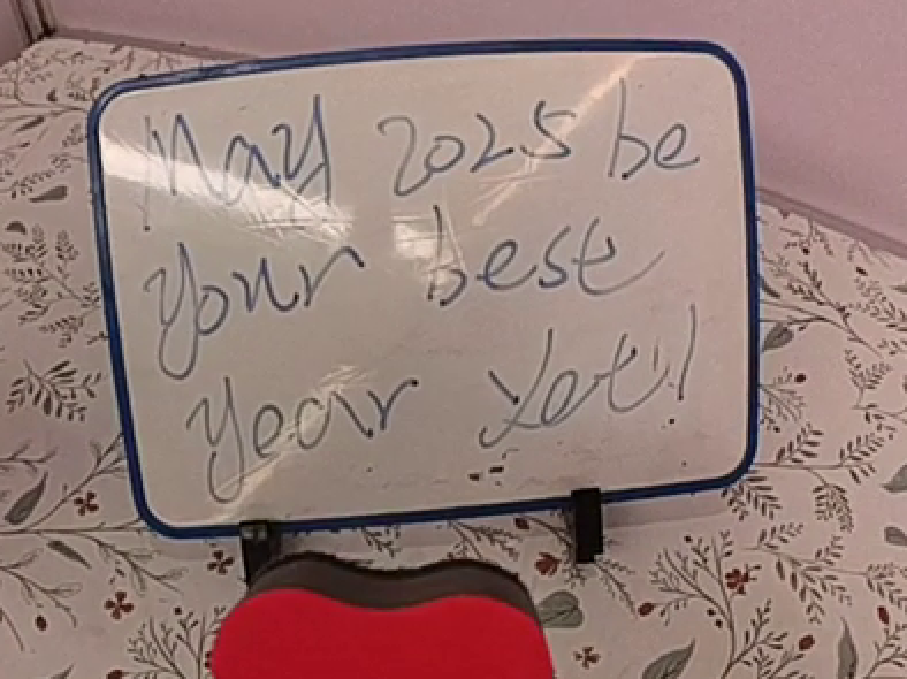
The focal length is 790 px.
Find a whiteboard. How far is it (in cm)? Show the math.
Pixel: (422, 281)
Opposite edges: (412, 49), (450, 517)
Span in the image = √((450 - 412)² + (517 - 49)²) = 470 px
Actual span ≈ 20.8 cm
Depth = focal length · actual span / span in the image = 790 · 20.8 / 470 = 35.0 cm
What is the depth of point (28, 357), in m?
0.454
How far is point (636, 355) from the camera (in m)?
0.340
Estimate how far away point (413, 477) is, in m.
0.352
